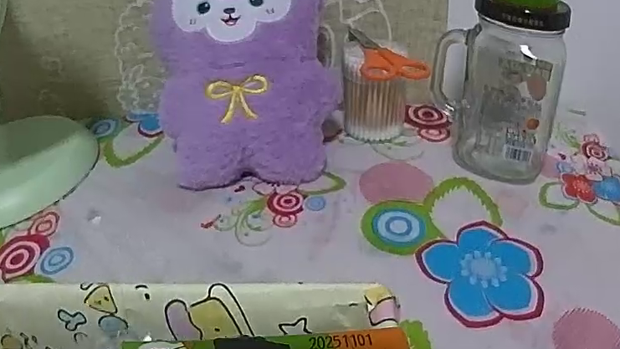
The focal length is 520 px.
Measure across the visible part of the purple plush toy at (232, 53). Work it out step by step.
Physical size ≈ 12.3 cm
Opposite edges: (160, 61), (318, 45)
Size in pixels = sqrt((318 - 160)^2 + (61 - 45)^2) = 159 px
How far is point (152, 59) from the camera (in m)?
0.483
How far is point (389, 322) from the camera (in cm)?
16.7
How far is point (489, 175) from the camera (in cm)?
37.9
